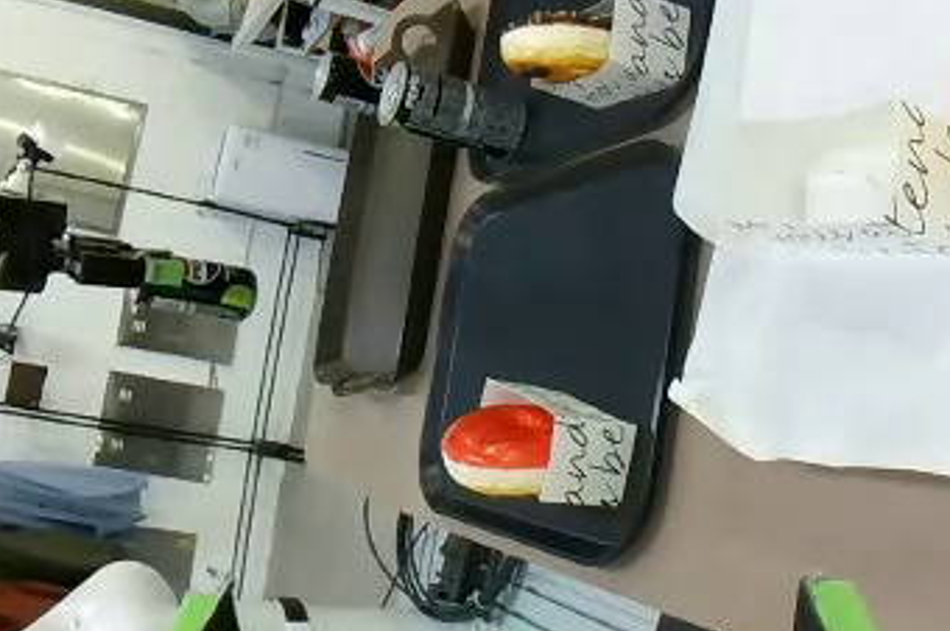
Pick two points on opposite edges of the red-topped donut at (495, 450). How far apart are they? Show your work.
Actual size ≈ 5.6 cm
Opposite edges: (498, 406), (498, 495)
Size in pixels = 495 − 406 = 89 px
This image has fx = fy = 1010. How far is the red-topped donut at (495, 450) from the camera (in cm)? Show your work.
Depth = focal length × actual size ÷ size in pixels = 1010 × 5.6 ÷ 89 = 63.6 cm
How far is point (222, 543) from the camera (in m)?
4.221
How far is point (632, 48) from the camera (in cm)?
59.6
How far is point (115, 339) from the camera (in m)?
4.061
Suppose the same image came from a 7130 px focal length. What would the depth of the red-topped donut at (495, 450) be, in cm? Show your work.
Depth = focal length × actual size ÷ size in pixels = 7130 × 5.6 ÷ 89 = 448.6 cm
